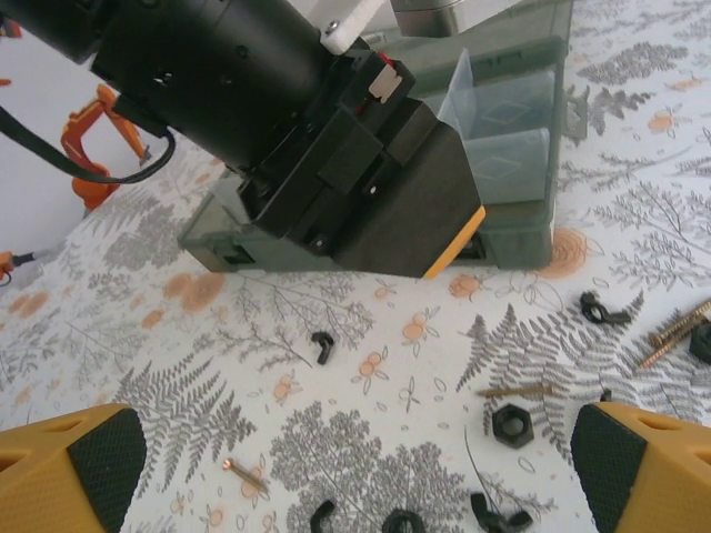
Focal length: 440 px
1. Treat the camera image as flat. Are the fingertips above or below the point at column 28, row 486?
Above.
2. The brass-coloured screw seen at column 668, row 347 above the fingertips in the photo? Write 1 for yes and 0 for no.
1.
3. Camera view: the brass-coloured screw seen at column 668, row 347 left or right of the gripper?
Right.
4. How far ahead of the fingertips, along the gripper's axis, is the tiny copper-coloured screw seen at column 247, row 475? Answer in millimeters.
Roughly 106 mm.
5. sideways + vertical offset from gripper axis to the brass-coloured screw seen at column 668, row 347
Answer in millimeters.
147 mm to the right; 54 mm down.
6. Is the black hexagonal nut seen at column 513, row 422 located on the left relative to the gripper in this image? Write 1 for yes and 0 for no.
0
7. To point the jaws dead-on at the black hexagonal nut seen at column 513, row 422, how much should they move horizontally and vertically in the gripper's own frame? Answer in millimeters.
76 mm to the right; 92 mm down.
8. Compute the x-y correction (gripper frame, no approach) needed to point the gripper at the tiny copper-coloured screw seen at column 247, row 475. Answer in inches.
2.6 in to the left; 6.0 in down.
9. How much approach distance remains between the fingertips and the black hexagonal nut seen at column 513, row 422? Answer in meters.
Roughly 0.089 m.
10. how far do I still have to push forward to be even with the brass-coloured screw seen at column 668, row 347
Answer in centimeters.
Roughly 9.9 cm.
